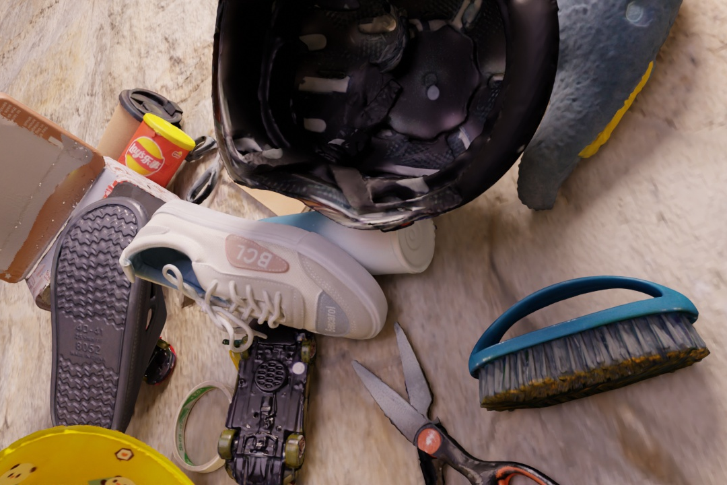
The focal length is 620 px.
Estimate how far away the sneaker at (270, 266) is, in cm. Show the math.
Edge pixels: (120, 254), (386, 318)
True size parallel to the image plane: about 23.3 cm
Apparent size = sqrt((386 - 120)^2 + (318 - 254)^2) = 274 px
Distance = focal length * true size / apparent size = 620 * 23.3 / 274 = 52.7 cm
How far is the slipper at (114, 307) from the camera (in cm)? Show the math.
Edge pixels: (109, 197), (108, 429)
True size parallel to the image plane: about 24.6 cm
Apparent size = sqrt((109 - 108)^2 + (429 - 197)^2) = 232 px
Distance = focal length * true size / apparent size = 620 * 24.6 / 232 = 65.7 cm
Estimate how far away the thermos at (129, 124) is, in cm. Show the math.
Edge pixels: (145, 89), (115, 159)
True size parallel to the image plane: about 10.6 cm
Apparent size = sqrt((145 - 115)^2 + (159 - 89)^2) = 76 px
Distance = focal length * true size / apparent size = 620 * 10.6 / 76 = 86.5 cm
